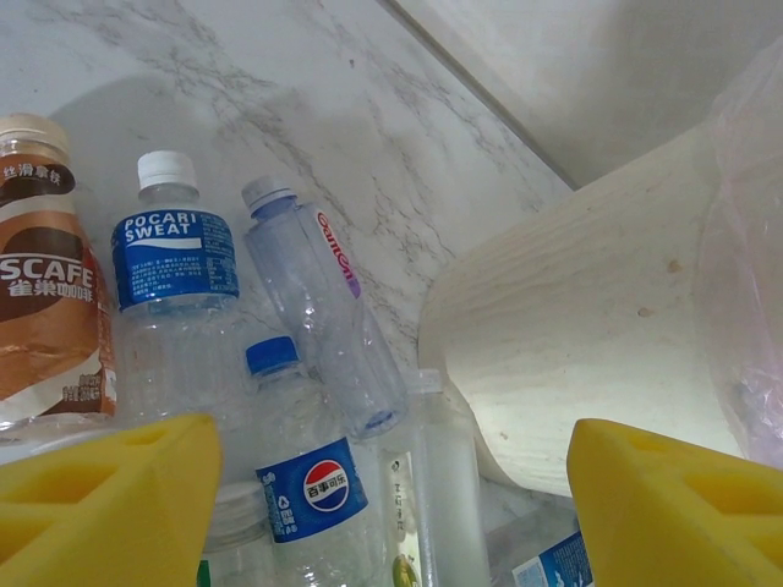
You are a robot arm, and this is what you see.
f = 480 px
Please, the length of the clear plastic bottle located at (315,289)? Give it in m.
0.185 meters
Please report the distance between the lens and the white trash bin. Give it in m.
0.260 meters
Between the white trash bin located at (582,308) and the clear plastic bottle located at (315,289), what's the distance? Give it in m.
0.160 meters
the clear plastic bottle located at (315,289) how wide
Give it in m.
0.055 meters
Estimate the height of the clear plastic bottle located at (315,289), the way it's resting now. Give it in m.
0.052 meters
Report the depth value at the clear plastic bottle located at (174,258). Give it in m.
0.245 meters
